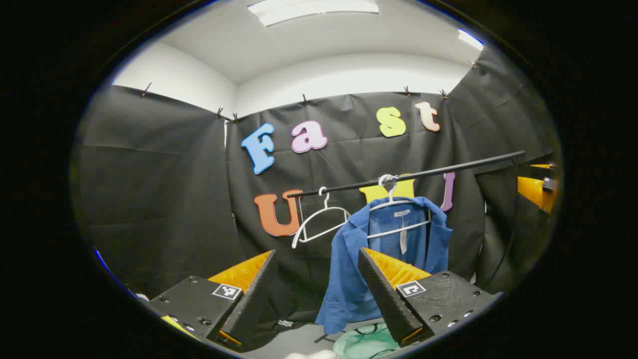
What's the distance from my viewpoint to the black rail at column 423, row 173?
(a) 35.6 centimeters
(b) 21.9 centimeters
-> (a)
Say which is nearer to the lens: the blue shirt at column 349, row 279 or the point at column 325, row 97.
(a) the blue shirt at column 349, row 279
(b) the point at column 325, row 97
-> (a)
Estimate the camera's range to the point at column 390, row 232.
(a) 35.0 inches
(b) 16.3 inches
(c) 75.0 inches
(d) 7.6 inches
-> (b)
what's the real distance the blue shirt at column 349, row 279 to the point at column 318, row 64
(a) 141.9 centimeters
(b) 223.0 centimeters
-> (b)
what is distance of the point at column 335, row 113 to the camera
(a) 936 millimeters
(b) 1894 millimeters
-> (a)
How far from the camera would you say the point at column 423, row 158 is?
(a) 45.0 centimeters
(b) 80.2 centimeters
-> (b)
